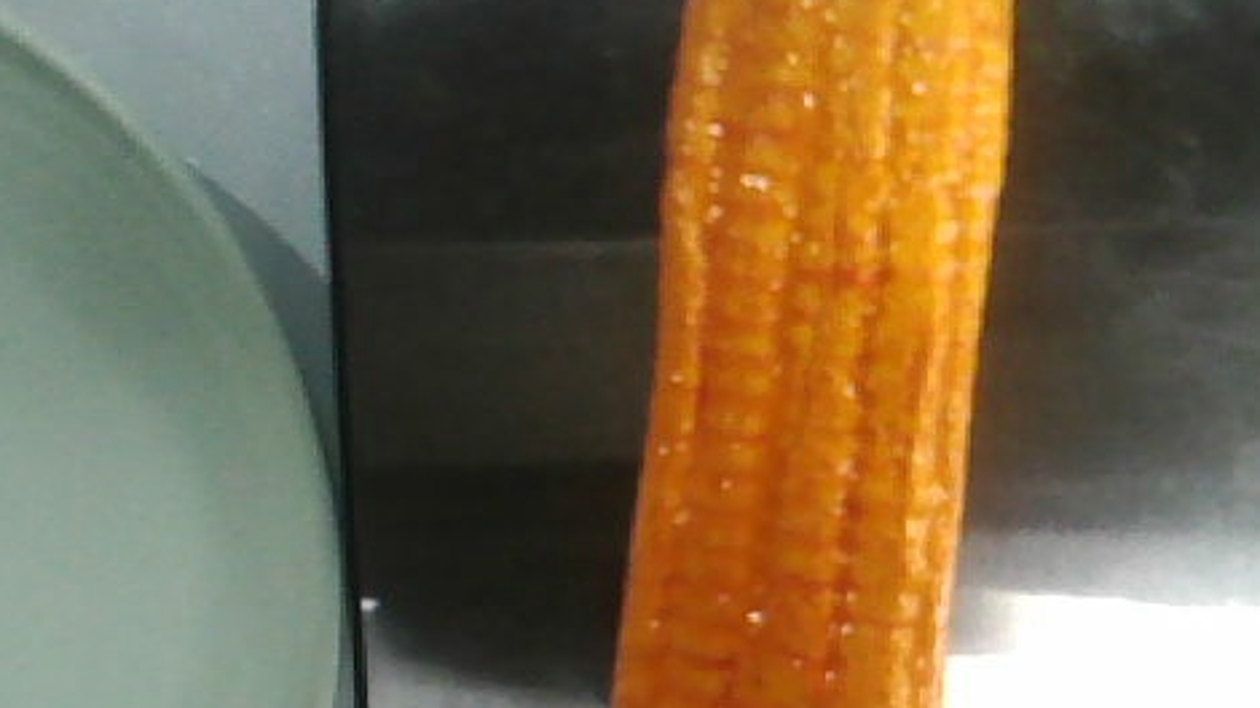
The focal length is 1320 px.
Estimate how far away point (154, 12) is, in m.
0.221
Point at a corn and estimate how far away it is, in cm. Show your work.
Pixel: (843, 95)
Opposite edges: (659, 362), (971, 392)
Size in pixels = √((971 − 659)² + (392 − 362)²) = 313 px
Actual size ≈ 3.5 cm
Depth = focal length × actual size ÷ size in pixels = 1320 × 3.5 ÷ 313 = 14.8 cm
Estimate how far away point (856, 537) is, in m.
0.147
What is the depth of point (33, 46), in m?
0.191
